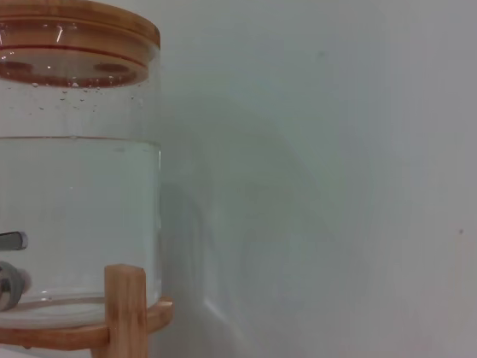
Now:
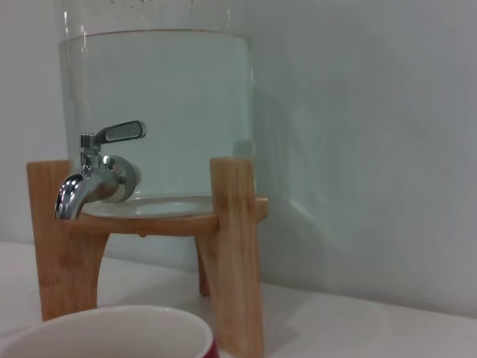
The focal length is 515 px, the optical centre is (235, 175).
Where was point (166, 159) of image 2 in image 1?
[59, 265]
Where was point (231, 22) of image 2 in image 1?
[138, 128]
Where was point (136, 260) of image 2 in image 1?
[47, 356]
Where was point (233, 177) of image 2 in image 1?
[124, 288]
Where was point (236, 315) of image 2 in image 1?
out of view
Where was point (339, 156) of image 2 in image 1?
[251, 257]
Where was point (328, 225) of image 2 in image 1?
[240, 328]
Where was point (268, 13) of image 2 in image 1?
[187, 114]
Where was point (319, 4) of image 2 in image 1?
[234, 110]
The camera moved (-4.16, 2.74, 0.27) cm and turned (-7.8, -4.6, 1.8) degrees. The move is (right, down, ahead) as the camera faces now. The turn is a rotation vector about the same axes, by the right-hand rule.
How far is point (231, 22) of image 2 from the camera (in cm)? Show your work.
Match in image 1: (138, 128)
Lens distortion: small
Corrected for the turn = (138, 128) rotated by (7.8, 4.6, -1.8) degrees = (176, 59)
Disparity in x = 176 - 231 = -55 px
Pixels from centre = 176 - 235 = -59 px
Depth = (focal length × move right - pixels from centre × move ahead) / disparity = (515 × (-4.16) - (-59) × 0.27) / (-55) = (-2142.4 - (-15.93)) / (-55) = -2126.47 / (-55) = 38.7 cm
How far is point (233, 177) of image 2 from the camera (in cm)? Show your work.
Match in image 1: (124, 288)
Lens distortion: small
Corrected for the turn = (124, 288) rotated by (7.8, 4.6, -1.8) degrees = (171, 218)
Disparity in x = 171 - 233 = -62 px
Pixels from centre = 171 - 235 = -64 px
Depth = (focal length × move right - pixels from centre × move ahead) / disparity = (515 × (-4.16) - (-64) × 0.27) / (-62) = (-2142.4 - (-17.28)) / (-62) = -2125.12 / (-62) = 34.3 cm
